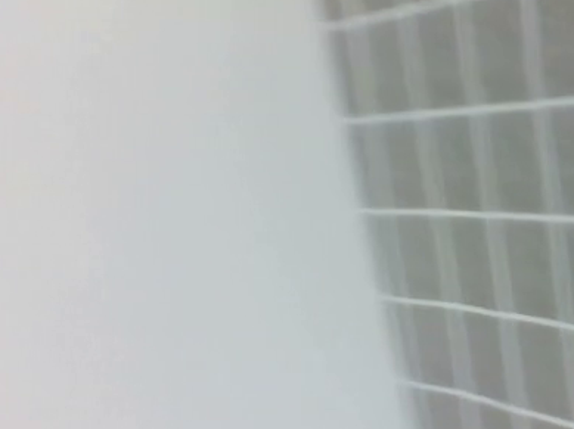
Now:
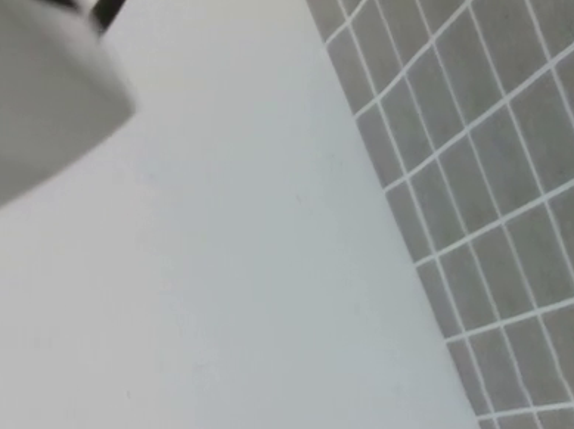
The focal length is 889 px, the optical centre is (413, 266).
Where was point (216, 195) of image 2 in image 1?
out of view
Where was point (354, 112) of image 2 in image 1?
out of view
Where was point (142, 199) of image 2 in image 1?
out of view
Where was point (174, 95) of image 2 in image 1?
out of view
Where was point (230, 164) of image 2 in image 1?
out of view
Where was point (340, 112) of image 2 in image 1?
out of view
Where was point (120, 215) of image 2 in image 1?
out of view
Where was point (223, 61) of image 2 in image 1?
out of view
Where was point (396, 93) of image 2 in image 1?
out of view
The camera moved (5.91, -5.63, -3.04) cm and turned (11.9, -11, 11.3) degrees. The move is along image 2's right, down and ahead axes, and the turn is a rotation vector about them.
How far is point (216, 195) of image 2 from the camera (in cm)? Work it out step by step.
In image 1: out of view, so can't triangulate
Estimated depth ≈ 49.9 cm
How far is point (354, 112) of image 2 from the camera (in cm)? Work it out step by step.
In image 1: out of view, so can't triangulate
Estimated depth ≈ 55.5 cm
